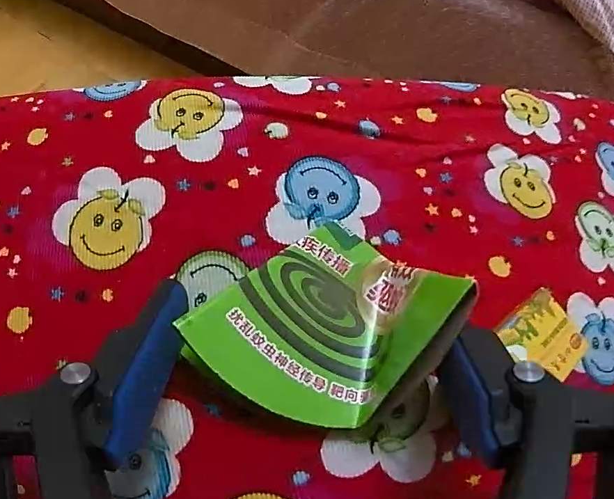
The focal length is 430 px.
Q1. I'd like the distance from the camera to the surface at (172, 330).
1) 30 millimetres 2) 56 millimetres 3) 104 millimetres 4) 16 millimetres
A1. 3

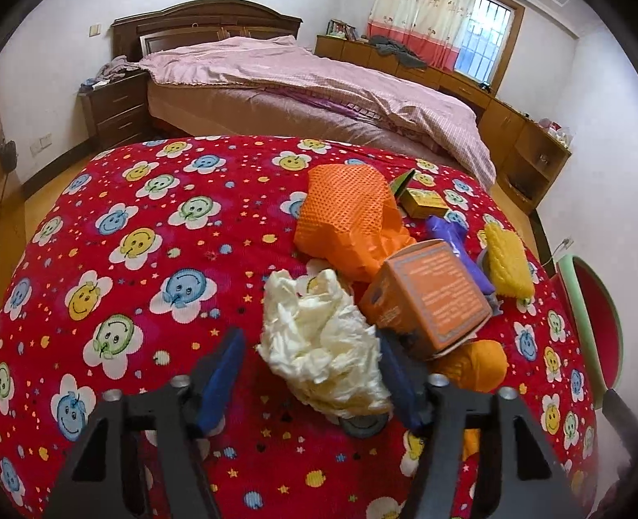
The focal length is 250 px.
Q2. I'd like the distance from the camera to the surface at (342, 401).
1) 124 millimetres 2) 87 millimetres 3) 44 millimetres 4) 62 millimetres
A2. 2

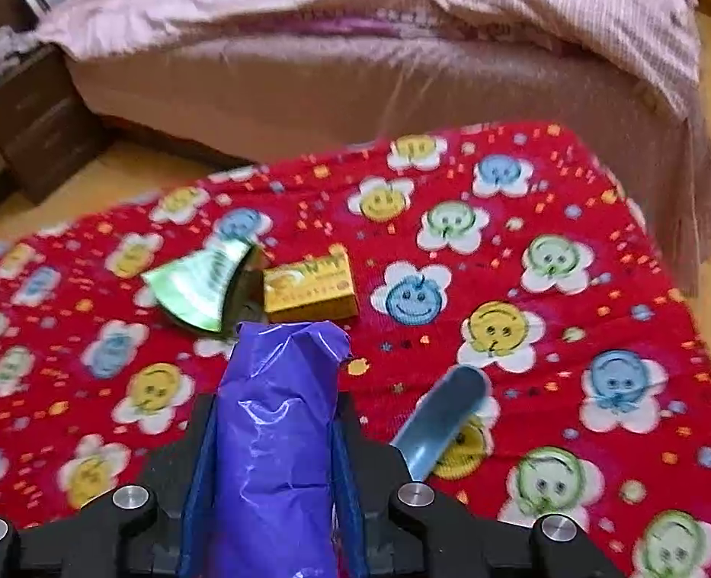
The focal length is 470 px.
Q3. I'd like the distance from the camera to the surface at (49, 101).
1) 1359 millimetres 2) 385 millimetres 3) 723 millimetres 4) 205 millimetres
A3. 1

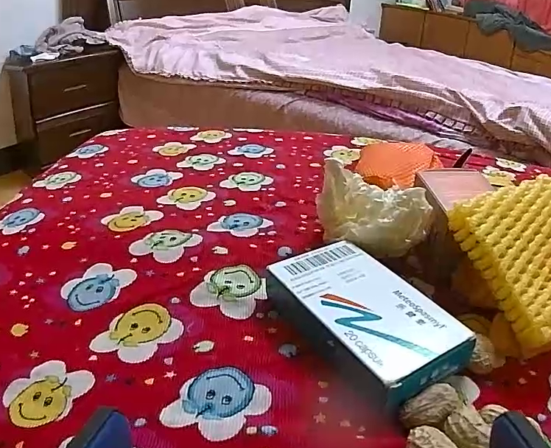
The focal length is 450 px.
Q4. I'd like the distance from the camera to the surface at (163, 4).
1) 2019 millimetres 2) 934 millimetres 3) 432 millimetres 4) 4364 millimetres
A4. 1

